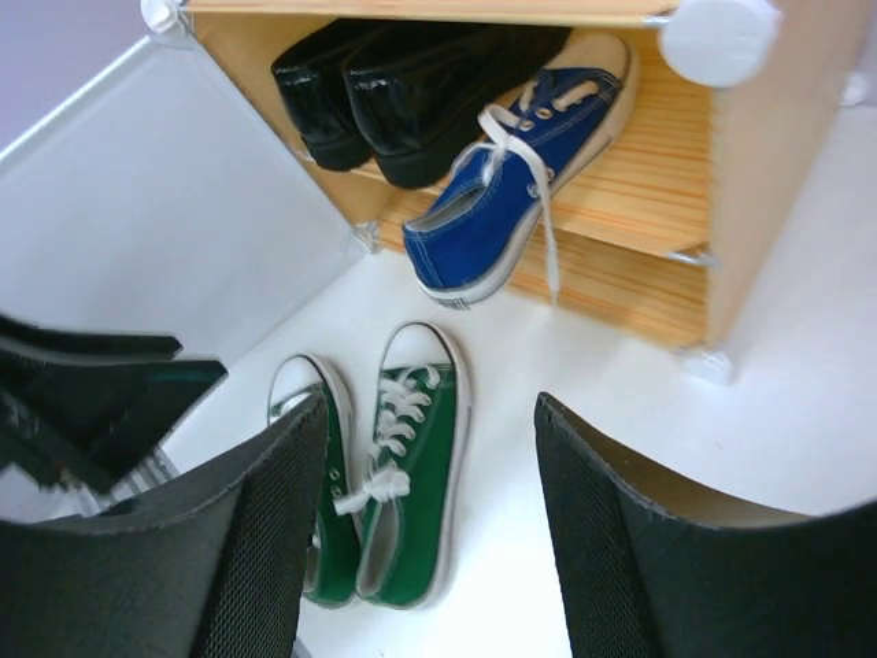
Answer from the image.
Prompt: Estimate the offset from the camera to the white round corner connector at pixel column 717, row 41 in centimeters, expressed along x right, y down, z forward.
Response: [9.6, -9.9, 18.1]

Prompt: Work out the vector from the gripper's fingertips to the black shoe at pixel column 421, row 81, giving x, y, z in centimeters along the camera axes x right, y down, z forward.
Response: [-0.9, -20.5, 24.5]

